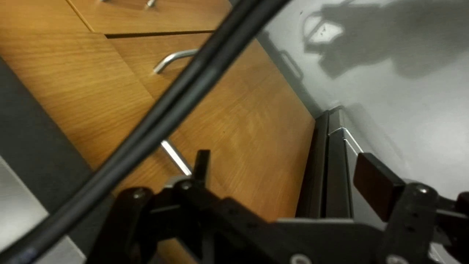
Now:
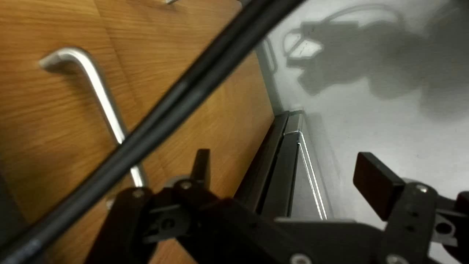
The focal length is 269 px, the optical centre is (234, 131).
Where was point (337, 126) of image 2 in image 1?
[382, 109]
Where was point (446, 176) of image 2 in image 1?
out of view
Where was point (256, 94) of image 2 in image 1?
[290, 105]
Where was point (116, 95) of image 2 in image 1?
[180, 151]
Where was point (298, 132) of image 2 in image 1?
[341, 128]
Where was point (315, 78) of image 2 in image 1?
[343, 71]
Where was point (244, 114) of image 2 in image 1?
[284, 129]
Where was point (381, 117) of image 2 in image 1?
[426, 86]
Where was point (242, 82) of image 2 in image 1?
[273, 101]
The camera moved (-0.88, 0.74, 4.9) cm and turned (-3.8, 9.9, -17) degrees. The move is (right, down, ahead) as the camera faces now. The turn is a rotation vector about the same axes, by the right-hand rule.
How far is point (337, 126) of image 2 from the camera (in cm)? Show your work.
Same point in image 1: (382, 109)
Lens distortion: small
Corrected for the turn = (382, 109) rotated by (3.8, -9.9, 17) degrees = (329, 128)
Shift in x = 329 - 337 = -8 px, too small to triangulate
Depth by eye ≈ 91.9 cm
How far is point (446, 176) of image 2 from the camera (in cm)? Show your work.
Same point in image 1: out of view, so can't triangulate
Depth by eye ≈ 86.5 cm
